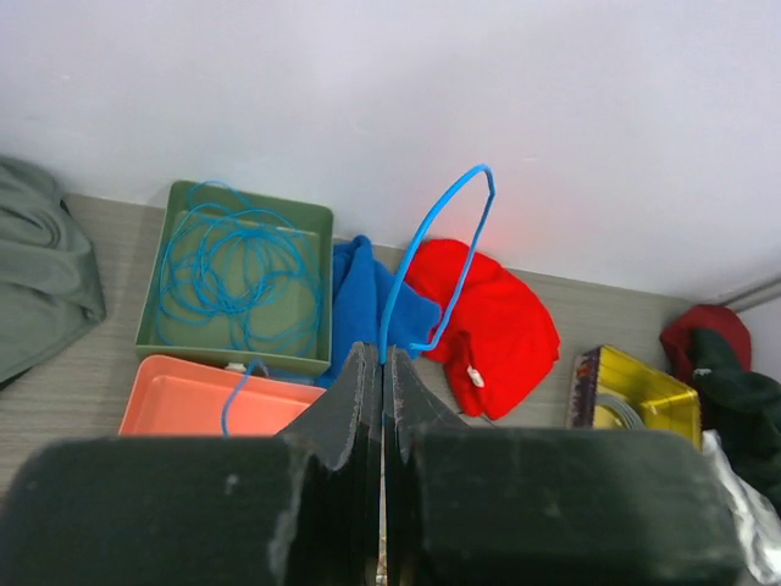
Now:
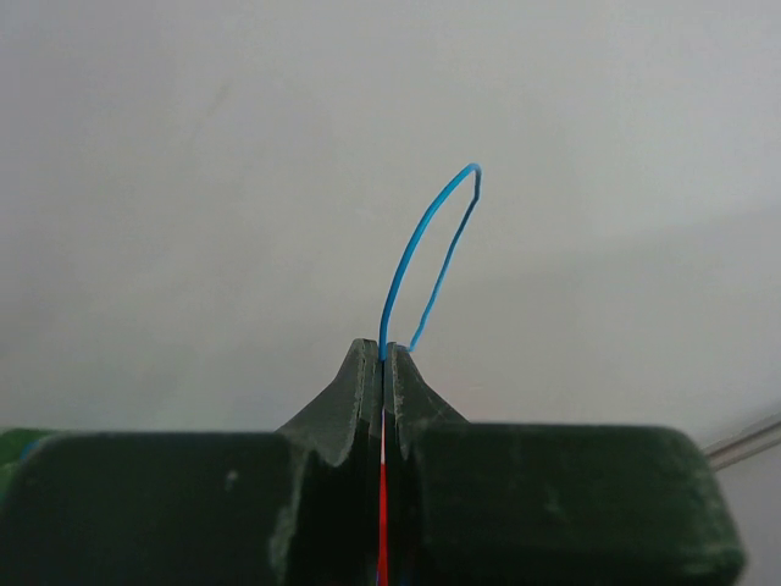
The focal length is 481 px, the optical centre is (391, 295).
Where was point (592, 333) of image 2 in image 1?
[642, 92]
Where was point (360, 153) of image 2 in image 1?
out of view
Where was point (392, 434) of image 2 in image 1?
on the gripper
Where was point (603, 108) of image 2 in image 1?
out of view
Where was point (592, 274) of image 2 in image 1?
[629, 16]
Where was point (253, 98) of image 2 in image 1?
out of view
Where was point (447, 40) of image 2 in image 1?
out of view
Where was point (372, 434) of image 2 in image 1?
on the gripper
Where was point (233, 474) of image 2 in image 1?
on the gripper
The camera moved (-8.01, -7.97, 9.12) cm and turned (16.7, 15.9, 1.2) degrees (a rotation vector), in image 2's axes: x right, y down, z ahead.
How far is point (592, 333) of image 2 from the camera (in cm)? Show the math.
In image 1: (642, 92)
Lens distortion: small
Without the rotation = (642, 92) rotated by (-16.7, -15.9, -1.2) degrees = (476, 251)
Parallax in x = 476 − 592 = -116 px
Pixels from centre = 476 − 391 = 85 px
Depth = (focal length × move right − pixels from centre × move ahead) / parallax = (481 × (-8.01) − 85 × 9.12) / (-116) = (-3852.81 − 775.2) / (-116) = -4628.01 / (-116) = 39.9 cm
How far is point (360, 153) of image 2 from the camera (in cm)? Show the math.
In image 1: out of view, so can't triangulate
Depth ≈ 23.7 cm
